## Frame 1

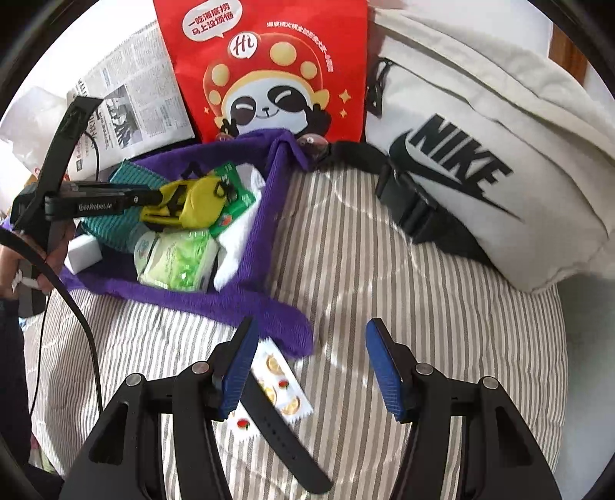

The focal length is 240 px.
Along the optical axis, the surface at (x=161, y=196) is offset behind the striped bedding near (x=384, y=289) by 3.6 centimetres.
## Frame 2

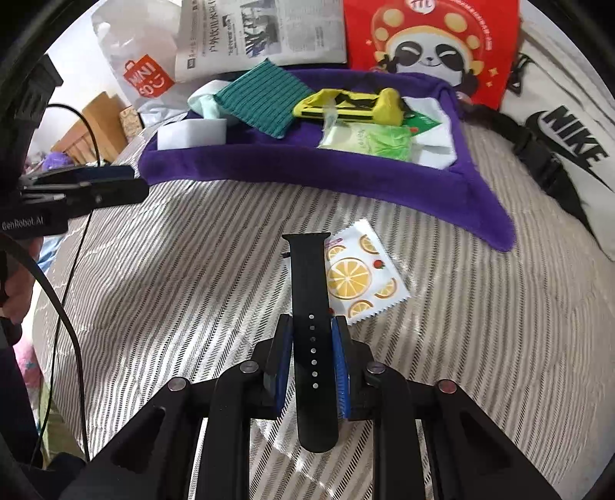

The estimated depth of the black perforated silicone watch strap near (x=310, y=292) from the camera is 13.4 centimetres.
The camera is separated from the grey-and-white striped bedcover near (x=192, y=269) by 16.9 centimetres.
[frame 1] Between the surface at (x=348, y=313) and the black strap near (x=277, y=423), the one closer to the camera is the black strap near (x=277, y=423).
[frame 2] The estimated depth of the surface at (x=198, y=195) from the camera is 21.0 centimetres.
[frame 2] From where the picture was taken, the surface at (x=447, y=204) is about 14.7 centimetres away.
